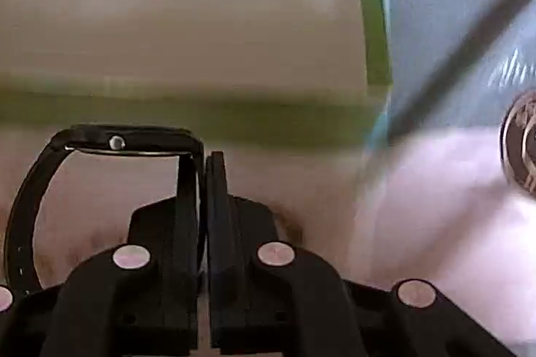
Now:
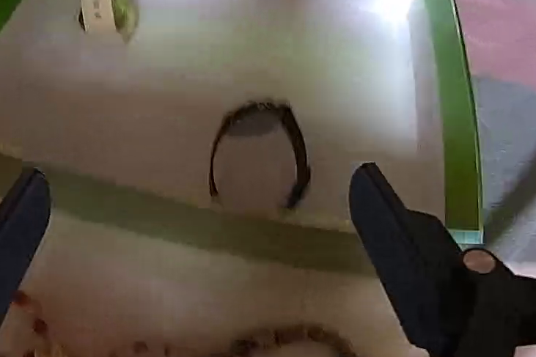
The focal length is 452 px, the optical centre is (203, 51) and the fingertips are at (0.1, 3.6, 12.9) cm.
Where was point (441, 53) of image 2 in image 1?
out of view
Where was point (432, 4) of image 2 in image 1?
out of view
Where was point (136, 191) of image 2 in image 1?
[81, 93]
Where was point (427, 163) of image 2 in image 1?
[349, 31]
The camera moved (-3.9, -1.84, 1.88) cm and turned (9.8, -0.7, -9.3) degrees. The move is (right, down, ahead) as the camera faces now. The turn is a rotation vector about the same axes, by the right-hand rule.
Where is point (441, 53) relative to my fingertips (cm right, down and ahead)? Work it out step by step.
Same point in image 1: out of view, so can't triangulate
Depth ~ 24.0 cm
Right of the camera ~ 14.1 cm
Down from the camera ~ 0.1 cm
From the fingertips = (right, down, depth) - fingertips = (14.1, 0.1, 24.0) - (0.1, 3.6, 12.9) = (14.0, -3.5, 11.1) cm
Between the fingers? no
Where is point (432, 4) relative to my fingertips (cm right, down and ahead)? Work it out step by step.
Same point in image 1: out of view, so can't triangulate
Depth ~ 26.5 cm
Right of the camera ~ 14.9 cm
Down from the camera ~ -3.0 cm
From the fingertips = (right, down, depth) - fingertips = (14.9, -3.0, 26.5) - (0.1, 3.6, 12.9) = (14.8, -6.6, 13.6) cm
Between the fingers? no
